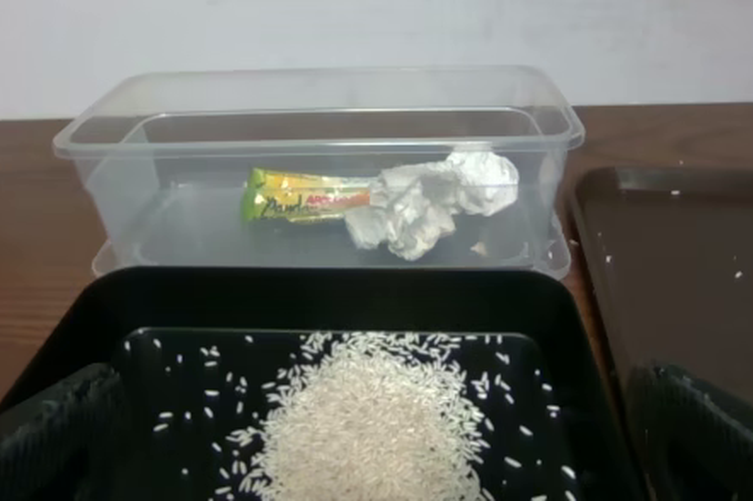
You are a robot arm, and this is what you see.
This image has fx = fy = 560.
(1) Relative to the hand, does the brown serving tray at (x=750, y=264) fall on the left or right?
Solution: Right, judging by the image.
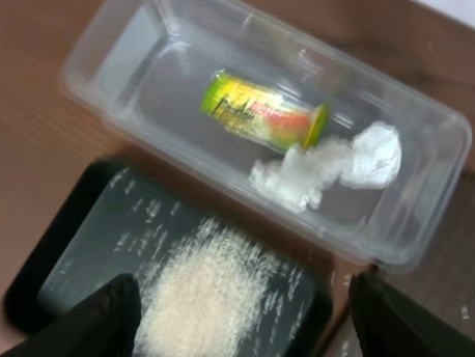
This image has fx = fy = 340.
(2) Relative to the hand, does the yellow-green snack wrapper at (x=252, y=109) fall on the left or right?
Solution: Right, judging by the image.
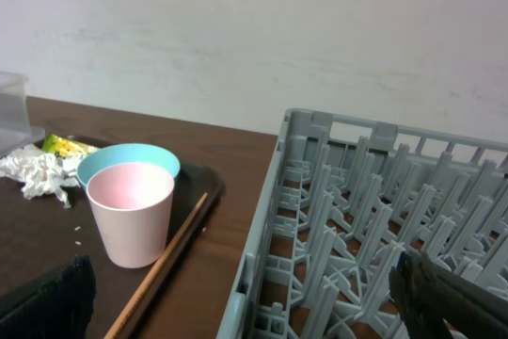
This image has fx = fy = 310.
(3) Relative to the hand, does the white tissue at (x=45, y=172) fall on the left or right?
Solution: Left, judging by the image.
